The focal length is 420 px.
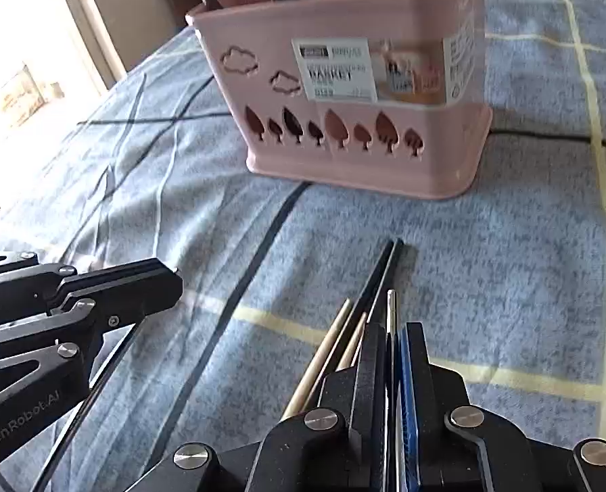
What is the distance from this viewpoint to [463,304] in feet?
0.531

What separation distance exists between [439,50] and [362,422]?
0.459 ft

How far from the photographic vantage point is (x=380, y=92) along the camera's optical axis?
0.176 meters

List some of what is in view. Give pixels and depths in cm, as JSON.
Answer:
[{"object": "pink utensil basket", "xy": [364, 96], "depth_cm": 18.3}]

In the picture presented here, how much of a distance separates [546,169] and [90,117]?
473 mm

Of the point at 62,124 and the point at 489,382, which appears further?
the point at 62,124

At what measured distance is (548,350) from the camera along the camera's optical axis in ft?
0.441

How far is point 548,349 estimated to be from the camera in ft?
0.442

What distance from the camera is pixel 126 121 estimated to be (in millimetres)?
389

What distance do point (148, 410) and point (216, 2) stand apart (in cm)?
21.6

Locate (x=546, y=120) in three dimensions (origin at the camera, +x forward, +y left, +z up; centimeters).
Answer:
(21.7, -14.8, 7.9)

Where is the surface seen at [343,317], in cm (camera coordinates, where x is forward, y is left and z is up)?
(17.4, -1.7, -3.0)

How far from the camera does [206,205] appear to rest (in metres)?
0.251

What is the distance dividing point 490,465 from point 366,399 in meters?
0.032

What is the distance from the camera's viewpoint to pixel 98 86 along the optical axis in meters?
1.294

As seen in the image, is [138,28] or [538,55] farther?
[138,28]

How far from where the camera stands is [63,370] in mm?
110

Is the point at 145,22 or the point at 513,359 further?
the point at 145,22
